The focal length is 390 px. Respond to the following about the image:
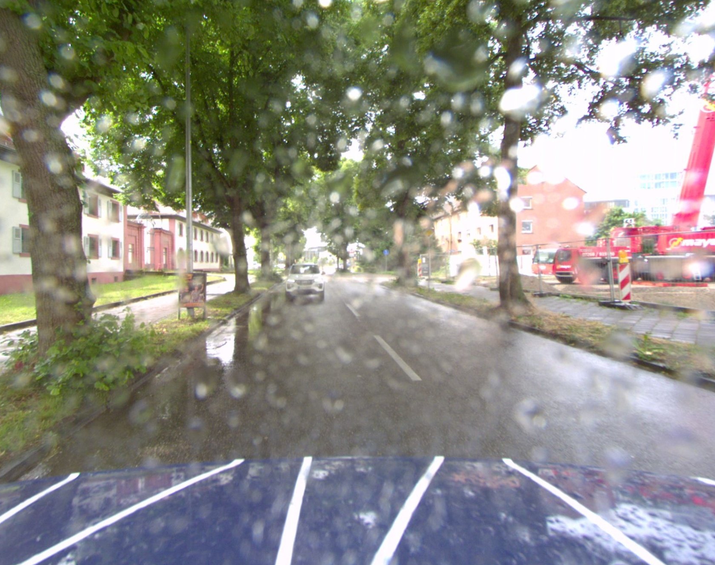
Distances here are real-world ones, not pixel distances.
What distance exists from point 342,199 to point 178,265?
24.5 metres

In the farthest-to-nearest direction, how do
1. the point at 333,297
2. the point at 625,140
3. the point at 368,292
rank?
1. the point at 368,292
2. the point at 333,297
3. the point at 625,140

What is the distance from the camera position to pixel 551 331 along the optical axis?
358 inches

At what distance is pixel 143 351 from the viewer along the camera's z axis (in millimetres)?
4741

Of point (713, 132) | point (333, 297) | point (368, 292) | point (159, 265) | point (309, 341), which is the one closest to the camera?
point (309, 341)

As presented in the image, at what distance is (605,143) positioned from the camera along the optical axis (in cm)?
1094

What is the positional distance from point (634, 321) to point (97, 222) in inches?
1177

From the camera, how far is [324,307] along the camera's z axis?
1376 centimetres

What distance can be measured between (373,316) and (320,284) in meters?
4.76

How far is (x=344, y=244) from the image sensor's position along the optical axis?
198 feet

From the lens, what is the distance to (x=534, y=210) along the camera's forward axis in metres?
46.7

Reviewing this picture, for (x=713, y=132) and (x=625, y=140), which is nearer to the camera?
(x=625, y=140)

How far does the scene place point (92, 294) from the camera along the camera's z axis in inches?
614

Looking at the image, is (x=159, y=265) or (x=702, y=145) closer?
(x=702, y=145)

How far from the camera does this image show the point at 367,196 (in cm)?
2826

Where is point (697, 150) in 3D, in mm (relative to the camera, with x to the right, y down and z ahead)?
(22843, -9105, 29449)

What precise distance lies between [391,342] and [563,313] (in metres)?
6.25

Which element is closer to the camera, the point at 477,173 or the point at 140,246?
the point at 477,173

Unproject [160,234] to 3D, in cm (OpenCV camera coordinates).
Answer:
(-2062, -490, 3784)

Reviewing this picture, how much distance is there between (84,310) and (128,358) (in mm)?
769

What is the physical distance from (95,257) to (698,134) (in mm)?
42607

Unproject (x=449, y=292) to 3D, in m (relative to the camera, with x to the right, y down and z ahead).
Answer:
(4.33, 0.44, 19.82)

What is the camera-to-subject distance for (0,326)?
25.5 ft
